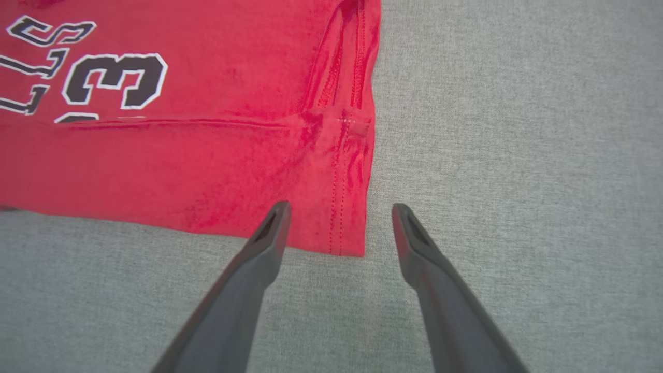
Q1. what depth is the garment at pixel (181, 156) at
(Unit: centimeters) Use a full sentence.
A1. From the viewpoint of this photo, the garment at pixel (181, 156) is 15.6 cm away.

Q2. depth from camera for the spot at pixel (585, 149)
(Unit: centimeters) Use a full sentence.
A2. The range from the camera to the spot at pixel (585, 149) is 14.7 cm.

Q3. Can you tell if the spot at pixel (395, 305) is more than 20 cm away from the camera? Yes or no?
A3. No.

Q4. camera to the spot at pixel (301, 121) distance pls
(Unit: centimeters) Use a full sentence.
A4. Measured from the camera, the spot at pixel (301, 121) is 15.0 cm away.

Q5. How much more depth does the spot at pixel (139, 79) have than the spot at pixel (534, 186)? (Unit: centimeters) Use a full sentence.
A5. Behind the spot at pixel (534, 186), at a greater camera distance, sits the spot at pixel (139, 79), by 3.2 cm.

Q6. what is distance of the spot at pixel (130, 152) to the camera
(Unit: centimeters) Use a full sentence.
A6. Relative to the camera, the spot at pixel (130, 152) sits at a depth of 15.8 cm.

